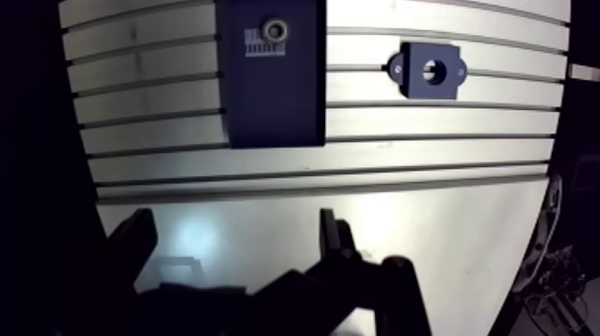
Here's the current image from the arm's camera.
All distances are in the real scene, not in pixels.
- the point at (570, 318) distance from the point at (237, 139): 233 centimeters
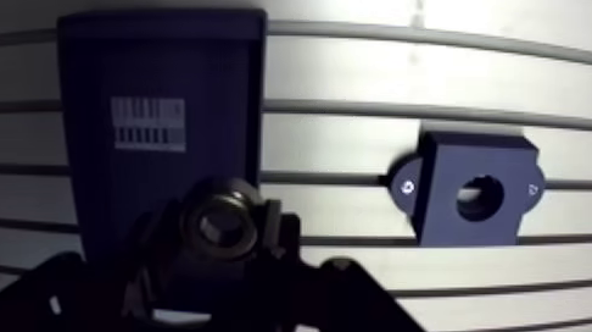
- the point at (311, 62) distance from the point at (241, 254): 15 centimeters
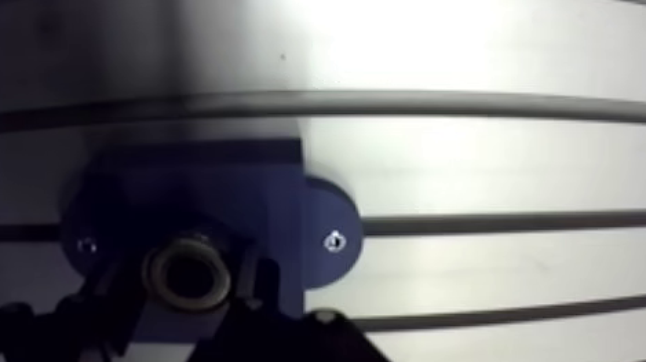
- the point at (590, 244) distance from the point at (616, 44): 9 centimeters
